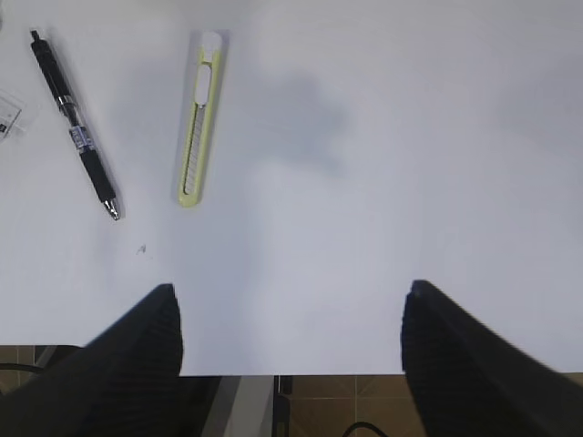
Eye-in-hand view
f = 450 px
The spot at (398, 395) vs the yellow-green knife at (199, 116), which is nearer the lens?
Should be the yellow-green knife at (199, 116).
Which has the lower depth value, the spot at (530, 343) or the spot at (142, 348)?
It's the spot at (142, 348).
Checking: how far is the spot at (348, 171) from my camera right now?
Depth: 33.3 centimetres.
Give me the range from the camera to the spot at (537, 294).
That's 33.6 centimetres.
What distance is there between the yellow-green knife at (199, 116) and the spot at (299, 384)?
About 96.4 centimetres.
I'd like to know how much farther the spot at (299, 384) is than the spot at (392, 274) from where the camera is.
79.5 centimetres farther.
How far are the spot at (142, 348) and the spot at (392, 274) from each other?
That's roughly 26.7 centimetres.
